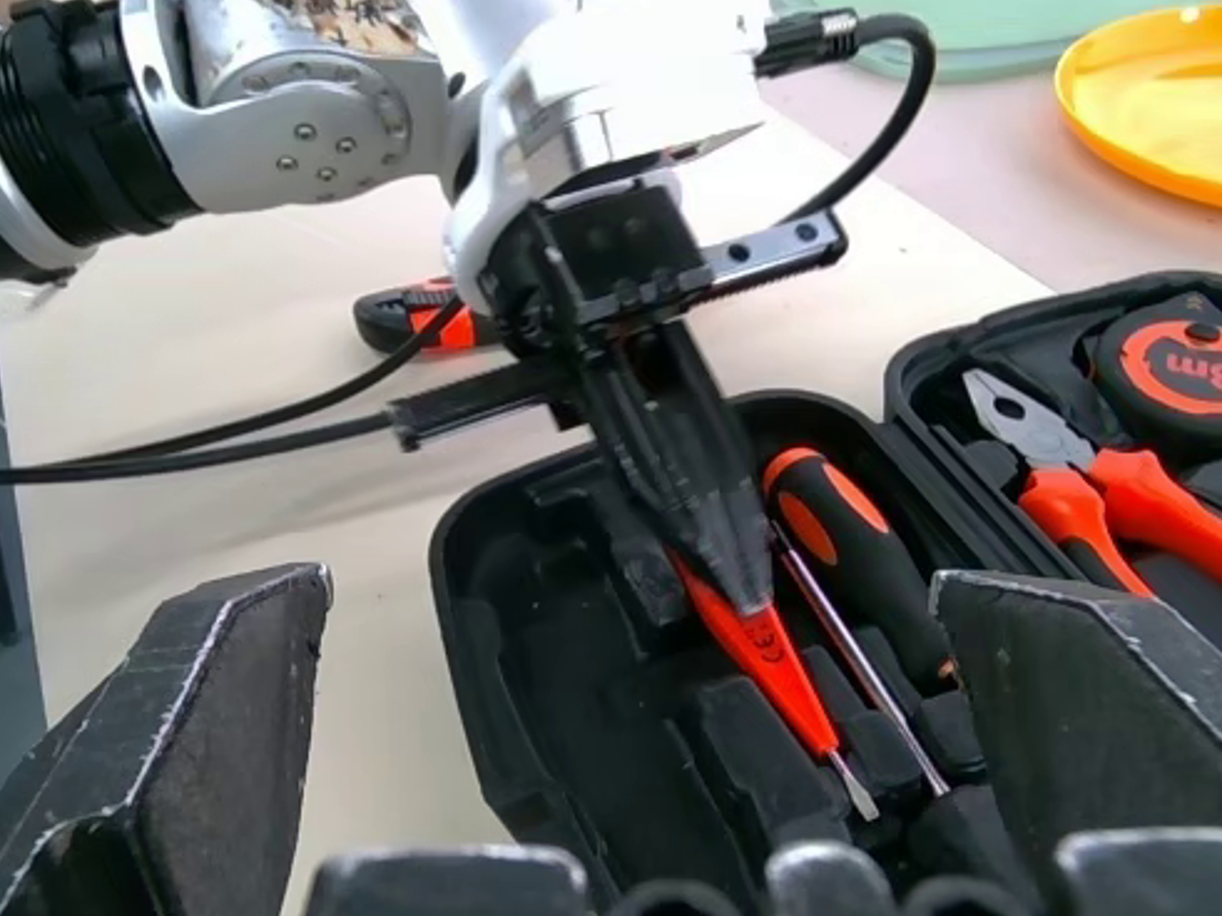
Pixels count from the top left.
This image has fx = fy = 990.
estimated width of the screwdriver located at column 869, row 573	0.024 m
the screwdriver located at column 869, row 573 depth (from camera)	0.263 m
